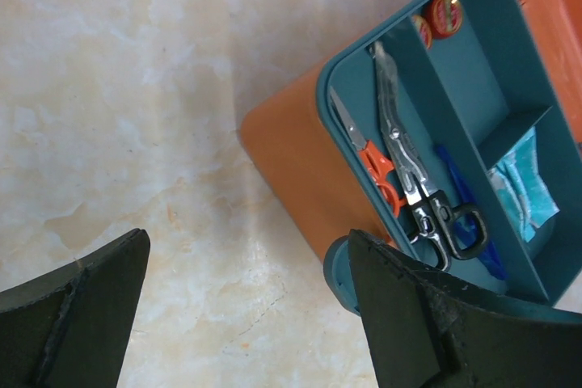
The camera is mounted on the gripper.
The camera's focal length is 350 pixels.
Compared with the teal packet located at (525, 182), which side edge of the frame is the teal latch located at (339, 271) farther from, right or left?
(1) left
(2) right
2

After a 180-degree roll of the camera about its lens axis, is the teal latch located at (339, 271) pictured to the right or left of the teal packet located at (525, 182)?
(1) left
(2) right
2

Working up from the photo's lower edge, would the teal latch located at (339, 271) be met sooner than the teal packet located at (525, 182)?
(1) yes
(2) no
1

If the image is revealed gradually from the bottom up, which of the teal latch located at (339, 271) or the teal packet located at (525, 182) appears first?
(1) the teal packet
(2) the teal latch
2

